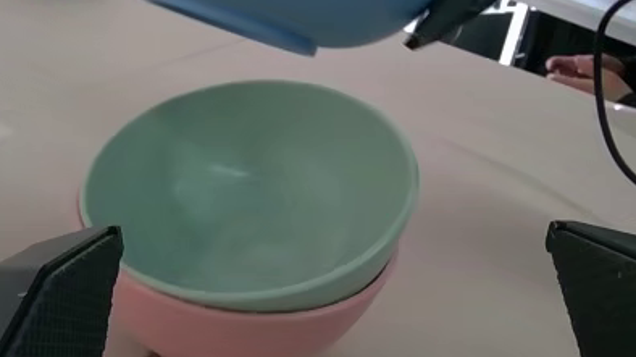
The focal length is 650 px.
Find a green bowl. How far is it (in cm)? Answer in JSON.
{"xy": [249, 196], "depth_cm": 28.7}
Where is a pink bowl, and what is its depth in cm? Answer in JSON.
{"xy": [242, 330], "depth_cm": 20.6}
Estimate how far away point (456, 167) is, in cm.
46.6
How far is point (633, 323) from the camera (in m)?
0.079
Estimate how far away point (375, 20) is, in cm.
19.2
